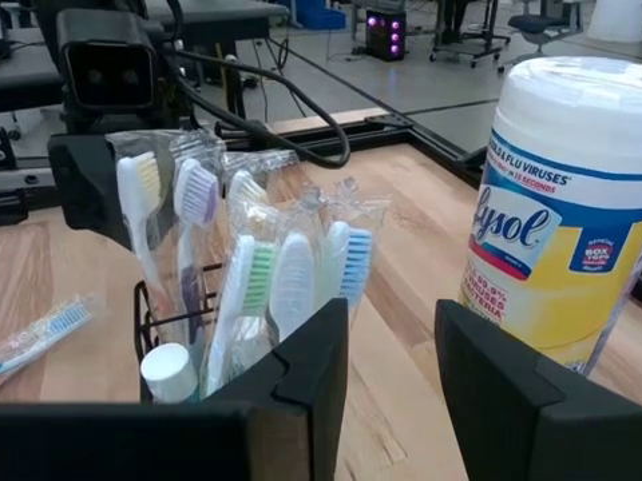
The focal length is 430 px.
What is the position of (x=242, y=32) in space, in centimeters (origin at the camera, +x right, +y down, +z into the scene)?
(-20.2, -54.2, 114.4)

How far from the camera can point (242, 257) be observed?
0.495ft

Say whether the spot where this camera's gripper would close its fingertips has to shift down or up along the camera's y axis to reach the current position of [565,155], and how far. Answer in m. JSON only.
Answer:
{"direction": "up", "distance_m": 0.061}

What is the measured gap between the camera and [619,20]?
16.013 feet

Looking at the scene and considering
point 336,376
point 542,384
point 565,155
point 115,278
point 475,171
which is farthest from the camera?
point 475,171

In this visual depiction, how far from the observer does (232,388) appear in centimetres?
6.6

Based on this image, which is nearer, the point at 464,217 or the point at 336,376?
the point at 336,376

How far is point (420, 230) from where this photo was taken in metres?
0.492

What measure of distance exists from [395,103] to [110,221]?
11.899 feet

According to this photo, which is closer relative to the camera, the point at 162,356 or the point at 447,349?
the point at 447,349

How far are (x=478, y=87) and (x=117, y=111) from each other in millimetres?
4300

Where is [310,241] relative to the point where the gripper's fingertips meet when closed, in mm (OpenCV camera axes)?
(-21, -19, 37)

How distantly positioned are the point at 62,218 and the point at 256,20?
828 millimetres

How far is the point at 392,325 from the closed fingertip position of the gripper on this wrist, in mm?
272

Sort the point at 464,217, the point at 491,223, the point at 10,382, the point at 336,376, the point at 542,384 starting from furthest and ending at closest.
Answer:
the point at 464,217 > the point at 10,382 > the point at 491,223 > the point at 336,376 > the point at 542,384

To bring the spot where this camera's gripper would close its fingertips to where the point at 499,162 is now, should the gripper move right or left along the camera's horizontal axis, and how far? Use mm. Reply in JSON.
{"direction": "right", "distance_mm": 84}

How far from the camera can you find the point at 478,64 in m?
4.718

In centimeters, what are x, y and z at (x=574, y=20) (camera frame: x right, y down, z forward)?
(239.4, -207.9, 392.3)

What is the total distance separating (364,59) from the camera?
489.9 centimetres

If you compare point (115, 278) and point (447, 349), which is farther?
point (115, 278)

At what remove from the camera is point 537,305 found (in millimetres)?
254

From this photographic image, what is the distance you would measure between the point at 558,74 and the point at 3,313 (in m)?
0.468

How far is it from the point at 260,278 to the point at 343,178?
469 mm

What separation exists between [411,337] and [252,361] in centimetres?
22.2

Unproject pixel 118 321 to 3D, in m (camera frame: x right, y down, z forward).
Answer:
(-0.174, 0.070, 0.386)

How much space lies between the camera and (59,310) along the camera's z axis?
0.395 m

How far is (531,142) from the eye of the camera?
0.712 ft
